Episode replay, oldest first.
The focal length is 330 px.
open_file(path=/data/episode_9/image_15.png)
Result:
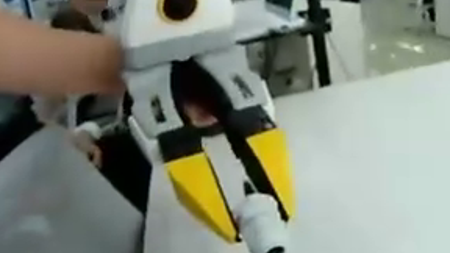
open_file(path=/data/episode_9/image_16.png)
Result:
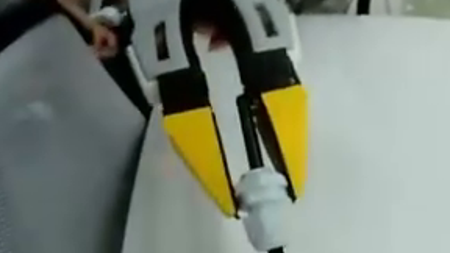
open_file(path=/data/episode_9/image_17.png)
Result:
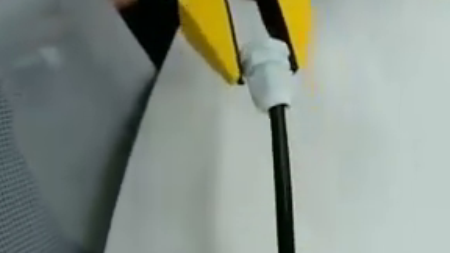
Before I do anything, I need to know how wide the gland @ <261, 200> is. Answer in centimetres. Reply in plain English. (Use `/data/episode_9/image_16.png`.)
A grasp on the gland @ <261, 200> requires a jaw opening of about 2.0 centimetres.
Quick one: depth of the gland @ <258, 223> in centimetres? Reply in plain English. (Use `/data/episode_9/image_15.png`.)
Seen from the camera, the gland @ <258, 223> lies at a depth of 13.7 centimetres.
